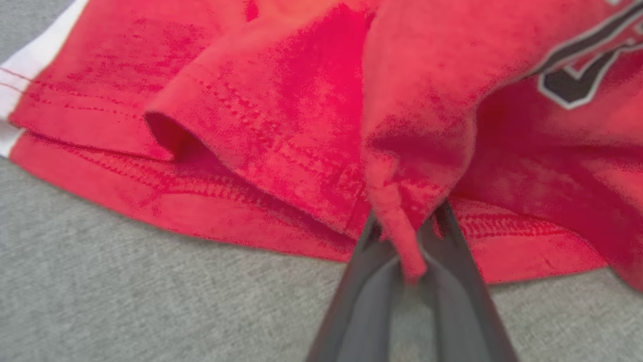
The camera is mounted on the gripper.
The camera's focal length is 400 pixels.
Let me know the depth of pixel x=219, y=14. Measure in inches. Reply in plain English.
About 5.8 in.
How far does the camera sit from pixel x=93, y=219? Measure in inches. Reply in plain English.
Around 4.9 in.
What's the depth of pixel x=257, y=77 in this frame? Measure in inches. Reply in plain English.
I'd say 4.6 in.
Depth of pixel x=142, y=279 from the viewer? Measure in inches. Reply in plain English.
Depth: 4.5 in.
